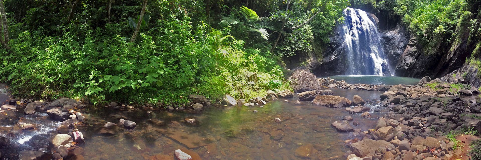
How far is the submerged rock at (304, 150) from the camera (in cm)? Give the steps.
Endpoints: (294, 151), (317, 151)
Physical size ≈ 40.9 cm
Apparent size = 317 − 294 = 23 px
Focal length ≈ 260 px
Distance = focal length × physical size ÷ apparent size = 260 × 40.9 ÷ 23 = 462.3 cm
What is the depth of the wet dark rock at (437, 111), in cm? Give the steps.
Endpoints: (428, 109), (445, 111)
Physical size ≈ 41.0 cm
Apparent size = √((445 − 428)² + (111 − 109)²) = 17 px
Distance = focal length × physical size ÷ apparent size = 260 × 41.0 ÷ 17 = 627.1 cm
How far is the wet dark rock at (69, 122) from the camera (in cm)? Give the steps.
Endpoints: (60, 124), (79, 120)
Physical size ≈ 37.8 cm
Apparent size = √((79 − 60)² + (124 − 120)²) = 19 px
Distance = focal length × physical size ÷ apparent size = 260 × 37.8 ÷ 19 = 517.3 cm
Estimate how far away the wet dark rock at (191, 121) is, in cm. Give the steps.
Endpoints: (184, 120), (197, 121)
Physical size ≈ 31.1 cm
Apparent size = √((197 − 184)² + (121 − 120)²) = 13 px
Distance = focal length × physical size ÷ apparent size = 260 × 31.1 ÷ 13 = 622.0 cm
